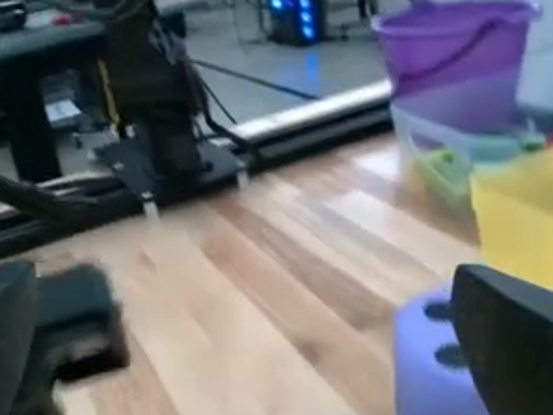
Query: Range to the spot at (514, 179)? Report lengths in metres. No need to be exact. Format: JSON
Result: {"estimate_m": 0.48}
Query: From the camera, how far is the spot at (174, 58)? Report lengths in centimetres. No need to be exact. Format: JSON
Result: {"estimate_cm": 57}
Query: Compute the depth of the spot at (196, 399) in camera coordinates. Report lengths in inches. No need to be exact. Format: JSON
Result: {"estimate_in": 15}
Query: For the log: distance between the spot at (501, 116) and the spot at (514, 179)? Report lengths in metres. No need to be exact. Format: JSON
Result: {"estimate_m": 0.21}
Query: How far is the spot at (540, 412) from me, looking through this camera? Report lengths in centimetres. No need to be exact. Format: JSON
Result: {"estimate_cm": 9}
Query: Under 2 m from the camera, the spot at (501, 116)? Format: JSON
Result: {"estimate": true}
